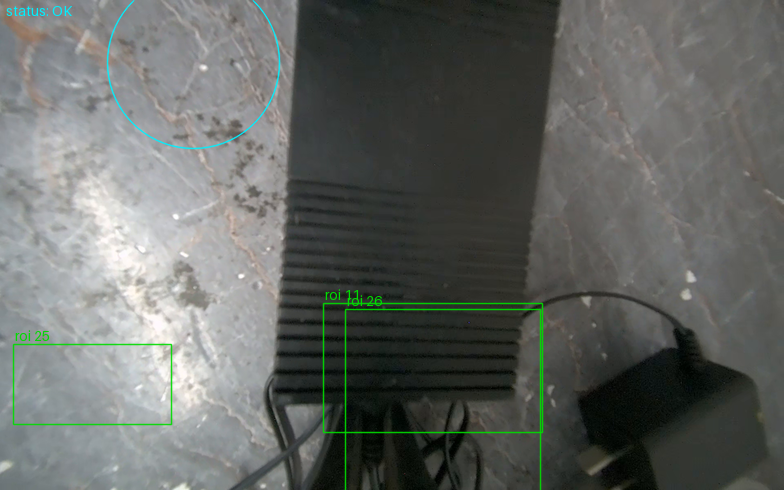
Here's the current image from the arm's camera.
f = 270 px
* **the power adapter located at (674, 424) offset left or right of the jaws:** right: 103 millimetres
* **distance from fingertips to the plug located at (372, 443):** 15 millimetres
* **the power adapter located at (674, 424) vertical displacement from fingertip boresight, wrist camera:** down: 6 millimetres
